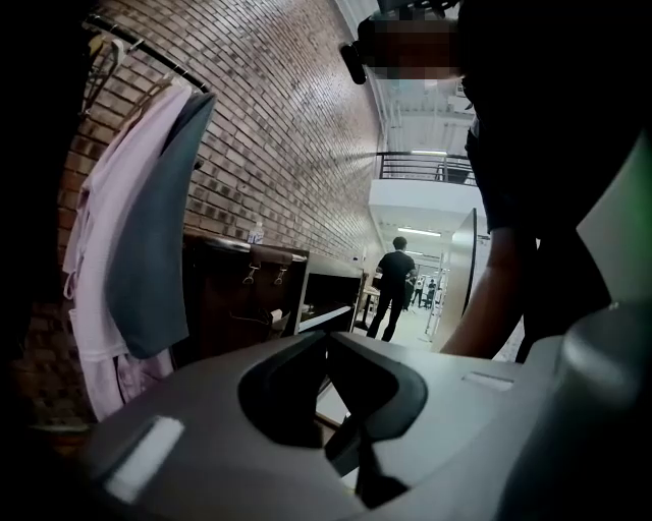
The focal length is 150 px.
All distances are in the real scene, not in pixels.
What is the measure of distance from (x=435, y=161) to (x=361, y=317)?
3950 millimetres

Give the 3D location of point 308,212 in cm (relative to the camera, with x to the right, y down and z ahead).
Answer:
(-15.5, -40.0, 128.3)

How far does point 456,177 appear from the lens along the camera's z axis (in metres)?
2.474

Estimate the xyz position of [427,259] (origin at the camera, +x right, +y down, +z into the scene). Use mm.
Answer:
(3582, 50, 4881)

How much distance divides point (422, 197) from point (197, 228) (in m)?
3.378

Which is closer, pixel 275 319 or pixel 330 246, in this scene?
pixel 275 319

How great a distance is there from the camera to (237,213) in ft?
2.367

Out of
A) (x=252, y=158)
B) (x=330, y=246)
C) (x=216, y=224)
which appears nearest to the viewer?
(x=216, y=224)

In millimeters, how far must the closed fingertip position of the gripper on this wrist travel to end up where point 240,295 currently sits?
341

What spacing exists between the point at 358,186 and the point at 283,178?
1.710 metres

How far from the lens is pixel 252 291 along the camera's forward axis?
386mm

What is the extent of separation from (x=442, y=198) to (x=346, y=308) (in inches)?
115.20

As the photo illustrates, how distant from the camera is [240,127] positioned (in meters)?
0.597

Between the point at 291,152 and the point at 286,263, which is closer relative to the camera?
the point at 286,263

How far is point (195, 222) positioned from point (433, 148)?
592.5 cm

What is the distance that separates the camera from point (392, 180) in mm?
2891

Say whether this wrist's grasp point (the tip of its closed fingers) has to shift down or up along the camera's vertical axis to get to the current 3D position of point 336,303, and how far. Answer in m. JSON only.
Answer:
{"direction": "down", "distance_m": 0.276}

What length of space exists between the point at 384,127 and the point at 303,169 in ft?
14.150

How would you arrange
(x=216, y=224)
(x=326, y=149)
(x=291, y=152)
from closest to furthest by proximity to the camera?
(x=216, y=224) < (x=291, y=152) < (x=326, y=149)

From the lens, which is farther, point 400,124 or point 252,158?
point 400,124

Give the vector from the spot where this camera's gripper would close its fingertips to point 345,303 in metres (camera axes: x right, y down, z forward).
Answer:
(0.151, 0.316, 1.106)

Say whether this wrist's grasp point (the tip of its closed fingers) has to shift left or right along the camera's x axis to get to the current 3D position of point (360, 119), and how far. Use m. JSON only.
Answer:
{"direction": "right", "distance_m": 0.555}

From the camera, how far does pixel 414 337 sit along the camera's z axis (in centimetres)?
288.6

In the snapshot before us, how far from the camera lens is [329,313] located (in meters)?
0.855

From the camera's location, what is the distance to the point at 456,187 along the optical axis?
2.324 m

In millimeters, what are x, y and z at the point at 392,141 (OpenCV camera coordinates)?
(2065, -3640, 3885)

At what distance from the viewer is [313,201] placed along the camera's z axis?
132.4cm
